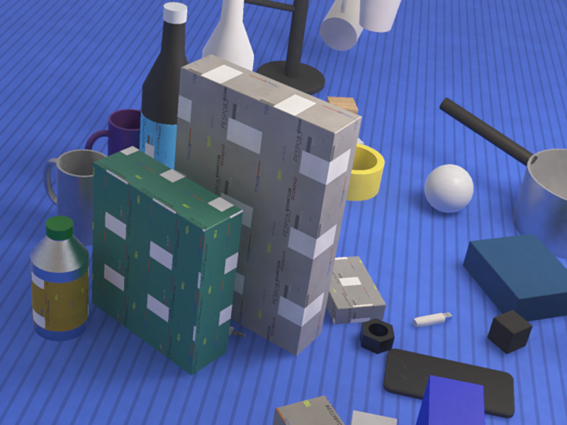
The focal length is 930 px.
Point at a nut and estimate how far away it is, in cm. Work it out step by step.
Pixel: (376, 336)
Endpoints: (360, 332), (393, 340)
Span in the image = √((393 − 360)² + (340 − 332)²) = 34 px
Actual span ≈ 4.1 cm
Distance from the camera = focal length × actual span / span in the image = 930 × 4.1 / 34 = 112.1 cm
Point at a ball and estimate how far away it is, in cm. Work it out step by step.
Pixel: (448, 188)
Endpoints: (424, 188), (473, 188)
Span in the image = 473 − 424 = 49 px
Actual span ≈ 7.1 cm
Distance from the camera = focal length × actual span / span in the image = 930 × 7.1 / 49 = 134.8 cm
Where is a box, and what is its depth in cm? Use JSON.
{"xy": [353, 293], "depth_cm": 118.1}
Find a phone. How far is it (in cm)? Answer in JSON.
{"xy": [418, 367], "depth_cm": 110.6}
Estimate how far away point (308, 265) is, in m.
1.038
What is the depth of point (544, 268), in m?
1.250
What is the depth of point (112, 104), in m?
1.583
